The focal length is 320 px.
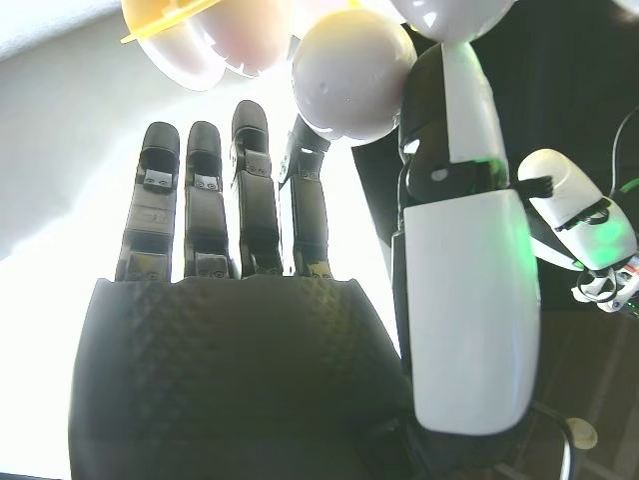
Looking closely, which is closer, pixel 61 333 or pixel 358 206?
pixel 61 333

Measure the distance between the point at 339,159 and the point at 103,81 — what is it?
0.336m

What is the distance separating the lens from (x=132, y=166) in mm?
327

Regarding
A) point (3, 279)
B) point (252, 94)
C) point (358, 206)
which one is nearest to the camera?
point (3, 279)

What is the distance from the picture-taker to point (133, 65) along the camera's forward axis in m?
0.308

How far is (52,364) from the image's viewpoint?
325 mm

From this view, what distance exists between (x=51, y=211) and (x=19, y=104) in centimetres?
9.6

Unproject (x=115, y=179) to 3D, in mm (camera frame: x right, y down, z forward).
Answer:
(-215, -72, 321)

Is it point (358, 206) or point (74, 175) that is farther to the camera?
point (358, 206)

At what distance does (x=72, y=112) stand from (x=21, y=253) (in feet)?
0.461

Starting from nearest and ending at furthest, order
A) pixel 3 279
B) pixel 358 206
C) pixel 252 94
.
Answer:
pixel 3 279 < pixel 252 94 < pixel 358 206

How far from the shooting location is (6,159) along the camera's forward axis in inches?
10.40

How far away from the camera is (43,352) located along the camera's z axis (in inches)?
12.43

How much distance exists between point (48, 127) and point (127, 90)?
8.0 centimetres

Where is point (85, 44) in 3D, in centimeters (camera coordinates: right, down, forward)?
(-22.3, -19.2, 28.3)

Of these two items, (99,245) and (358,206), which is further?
(358,206)

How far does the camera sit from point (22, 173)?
0.896ft

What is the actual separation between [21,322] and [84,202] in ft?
0.433

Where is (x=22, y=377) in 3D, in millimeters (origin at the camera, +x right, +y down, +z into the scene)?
(-308, 132, 308)

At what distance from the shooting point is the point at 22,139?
269 millimetres

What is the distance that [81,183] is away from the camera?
0.303 meters

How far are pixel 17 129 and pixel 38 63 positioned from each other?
0.203 feet

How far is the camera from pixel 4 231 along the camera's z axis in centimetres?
27.2
